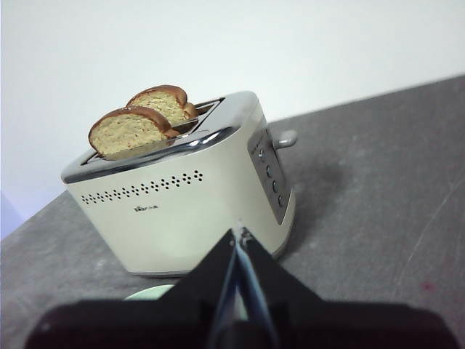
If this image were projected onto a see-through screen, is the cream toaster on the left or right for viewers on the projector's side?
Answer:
Left
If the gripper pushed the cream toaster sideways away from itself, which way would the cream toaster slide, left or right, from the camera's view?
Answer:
Left
